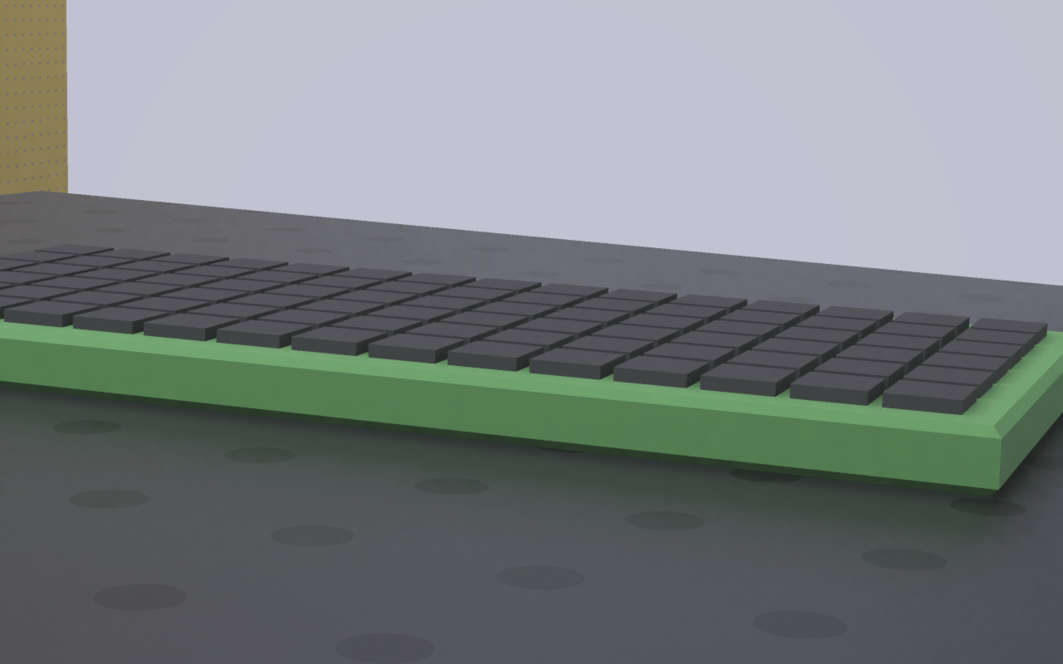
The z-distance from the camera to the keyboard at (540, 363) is 0.456m.
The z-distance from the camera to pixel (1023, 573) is 0.362m.
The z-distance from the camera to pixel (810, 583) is 0.353m.
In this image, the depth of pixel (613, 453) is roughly 0.444m.
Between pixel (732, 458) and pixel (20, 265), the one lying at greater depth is pixel (20, 265).
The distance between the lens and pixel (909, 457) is 0.419m.
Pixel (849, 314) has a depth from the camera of 0.531m.
